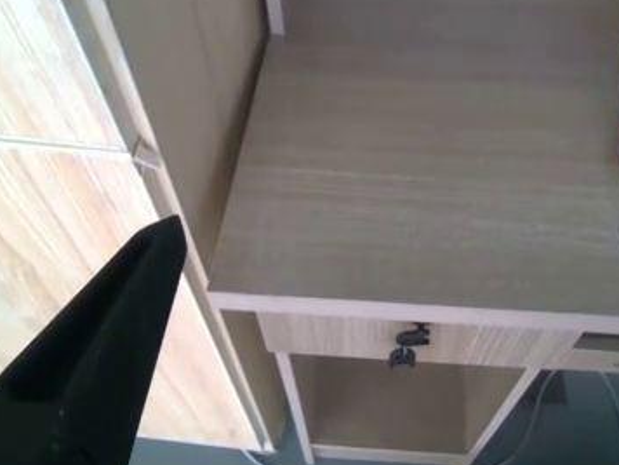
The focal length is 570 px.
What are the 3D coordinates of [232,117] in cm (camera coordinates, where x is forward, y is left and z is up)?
(55.5, 7.3, 10.6)

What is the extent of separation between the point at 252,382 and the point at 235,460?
0.356m

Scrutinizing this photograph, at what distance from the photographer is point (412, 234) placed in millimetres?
466

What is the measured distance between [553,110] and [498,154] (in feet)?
0.282

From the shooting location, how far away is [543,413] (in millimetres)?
1045

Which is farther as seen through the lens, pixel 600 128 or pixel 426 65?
pixel 426 65

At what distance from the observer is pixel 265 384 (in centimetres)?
82.7

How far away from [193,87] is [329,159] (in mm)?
131

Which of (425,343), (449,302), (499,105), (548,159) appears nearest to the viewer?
(449,302)

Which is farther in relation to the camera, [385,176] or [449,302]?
[385,176]

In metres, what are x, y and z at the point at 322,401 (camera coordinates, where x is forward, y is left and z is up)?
(0.968, -0.020, -0.285)

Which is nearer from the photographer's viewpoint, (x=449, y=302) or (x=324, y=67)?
(x=449, y=302)

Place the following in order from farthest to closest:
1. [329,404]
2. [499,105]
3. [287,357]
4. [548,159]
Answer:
1. [329,404]
2. [287,357]
3. [499,105]
4. [548,159]

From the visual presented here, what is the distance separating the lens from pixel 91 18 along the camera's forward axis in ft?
1.047

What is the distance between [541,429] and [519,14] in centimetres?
74.3

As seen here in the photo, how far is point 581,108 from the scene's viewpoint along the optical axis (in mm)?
547

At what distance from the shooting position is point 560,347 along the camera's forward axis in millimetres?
498

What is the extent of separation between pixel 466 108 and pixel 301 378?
0.406 meters

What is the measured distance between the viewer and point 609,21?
2.062ft

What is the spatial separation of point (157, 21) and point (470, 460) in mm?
808

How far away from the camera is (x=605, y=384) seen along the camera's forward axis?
107.6cm

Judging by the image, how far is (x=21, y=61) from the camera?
33.4 centimetres

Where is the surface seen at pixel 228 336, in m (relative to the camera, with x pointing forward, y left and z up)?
(0.601, 0.084, -0.109)
